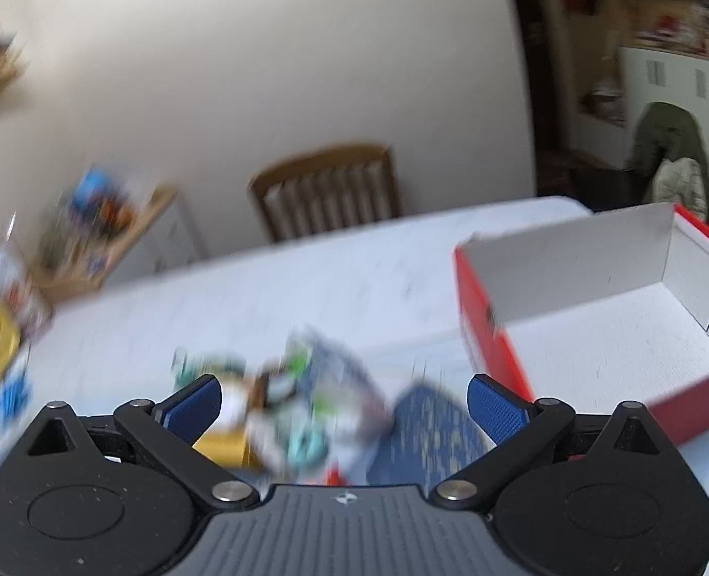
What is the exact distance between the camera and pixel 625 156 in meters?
2.013

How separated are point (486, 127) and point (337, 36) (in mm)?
586

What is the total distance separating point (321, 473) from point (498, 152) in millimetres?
1261

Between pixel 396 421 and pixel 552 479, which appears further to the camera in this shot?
pixel 396 421

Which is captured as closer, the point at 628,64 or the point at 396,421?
the point at 396,421

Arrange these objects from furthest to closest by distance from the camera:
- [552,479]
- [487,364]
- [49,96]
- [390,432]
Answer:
[49,96] → [390,432] → [487,364] → [552,479]

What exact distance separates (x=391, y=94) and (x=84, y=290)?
104.6cm

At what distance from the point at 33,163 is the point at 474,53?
148.8cm

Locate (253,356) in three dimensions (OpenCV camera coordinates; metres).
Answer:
(-0.122, 0.083, 0.449)

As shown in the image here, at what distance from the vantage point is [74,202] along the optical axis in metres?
1.044

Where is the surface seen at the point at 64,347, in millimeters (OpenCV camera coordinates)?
(-566, 116, 587)

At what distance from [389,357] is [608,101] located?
107.72 inches

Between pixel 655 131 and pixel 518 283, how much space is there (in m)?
1.349

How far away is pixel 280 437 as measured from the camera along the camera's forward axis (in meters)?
0.310

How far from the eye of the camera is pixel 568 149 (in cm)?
268.6

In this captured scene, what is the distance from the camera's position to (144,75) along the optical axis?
99.4 cm

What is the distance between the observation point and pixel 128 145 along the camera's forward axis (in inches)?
43.96

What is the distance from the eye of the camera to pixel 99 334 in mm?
586

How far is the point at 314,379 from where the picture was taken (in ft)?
1.084

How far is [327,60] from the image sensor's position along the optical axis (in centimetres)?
104.6

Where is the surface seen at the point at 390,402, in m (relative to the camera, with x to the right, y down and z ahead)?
(0.034, 0.107, 0.349)

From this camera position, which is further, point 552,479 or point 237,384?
point 237,384

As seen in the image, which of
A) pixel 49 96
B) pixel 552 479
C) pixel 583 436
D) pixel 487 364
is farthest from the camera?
pixel 49 96
